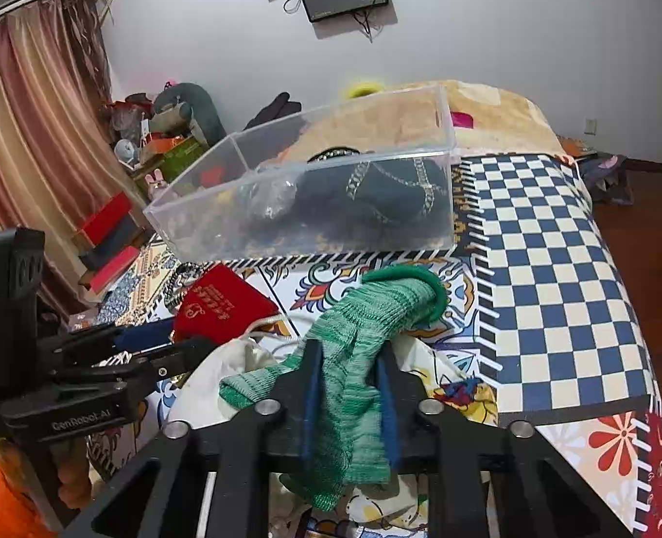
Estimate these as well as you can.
What's the range from the camera to the checkered table cover located at (548, 271)? Use mm. Reply in plain English.
The depth of the checkered table cover located at (548, 271) is 145 mm.
What's the range from the camera to the green knitted glove located at (353, 344)? Use mm. Reply in plain English.
The depth of the green knitted glove located at (353, 344) is 114 mm.
What's the range from the camera to point (478, 399)? Use mm. Reply in plain English.
The depth of point (478, 399) is 99 mm.
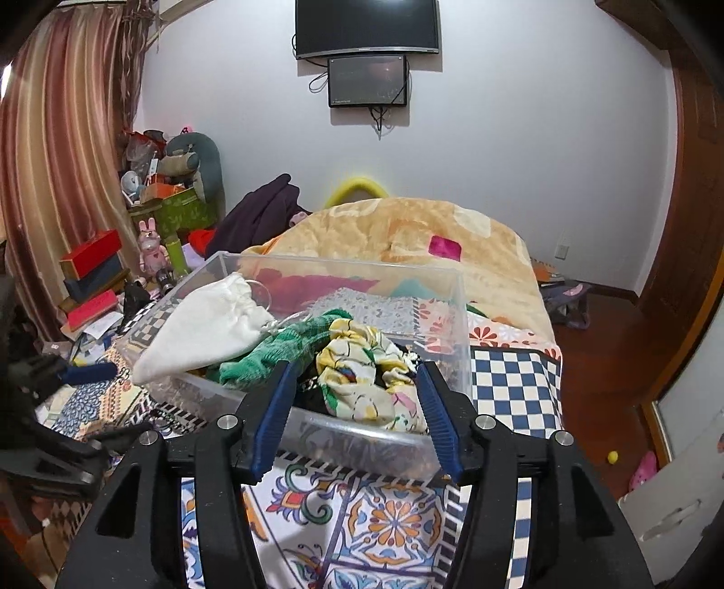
What's the range from the camera to the orange blanket located at (407, 235)? Use mm. Reply in plain English.
The depth of the orange blanket located at (407, 235) is 700 mm.
What's the range from the camera to the checked cloth located at (511, 385)? Use mm. Reply in plain English.
The depth of the checked cloth located at (511, 385) is 212 mm.
What's the range from the camera to the white drawstring pouch located at (204, 326)? Use mm. Reply in plain English.
The depth of the white drawstring pouch located at (204, 326) is 172 mm.
